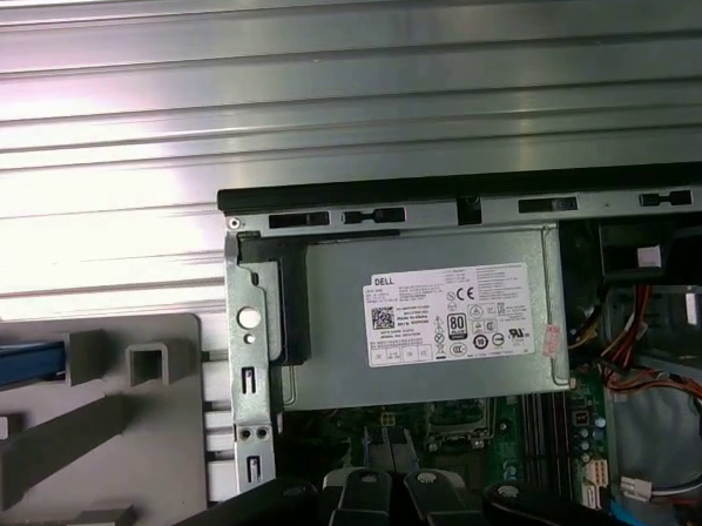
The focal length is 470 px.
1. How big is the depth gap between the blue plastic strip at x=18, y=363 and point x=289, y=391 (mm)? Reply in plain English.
Close to 72 millimeters.
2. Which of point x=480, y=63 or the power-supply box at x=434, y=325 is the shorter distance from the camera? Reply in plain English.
The power-supply box at x=434, y=325 is nearer.
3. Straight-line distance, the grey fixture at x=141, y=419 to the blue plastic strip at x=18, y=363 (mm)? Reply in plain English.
Best guess: 107 millimeters.
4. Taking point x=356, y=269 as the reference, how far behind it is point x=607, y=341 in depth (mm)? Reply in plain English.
By about 141 millimeters.
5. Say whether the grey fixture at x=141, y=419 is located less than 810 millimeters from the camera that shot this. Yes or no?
yes
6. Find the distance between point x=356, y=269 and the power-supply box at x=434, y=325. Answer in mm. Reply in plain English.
They're about 45 millimeters apart.
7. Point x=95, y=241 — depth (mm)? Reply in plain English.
About 376 millimeters from the camera.
